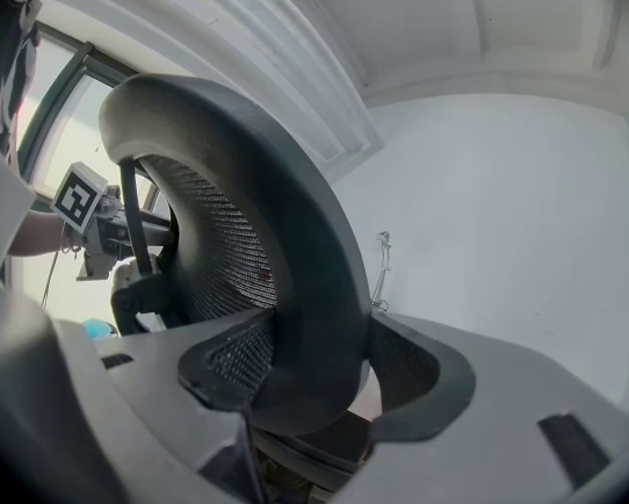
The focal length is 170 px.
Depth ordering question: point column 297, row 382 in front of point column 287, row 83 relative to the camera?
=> Yes
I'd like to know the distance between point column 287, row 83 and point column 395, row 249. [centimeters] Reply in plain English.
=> 116 cm or so.
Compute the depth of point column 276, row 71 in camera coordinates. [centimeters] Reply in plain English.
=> Around 67 cm.
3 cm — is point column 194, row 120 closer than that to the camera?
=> No
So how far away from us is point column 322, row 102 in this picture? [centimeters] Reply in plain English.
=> Looks like 85 cm.
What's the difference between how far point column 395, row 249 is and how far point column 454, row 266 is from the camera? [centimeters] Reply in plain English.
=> Close to 21 cm.
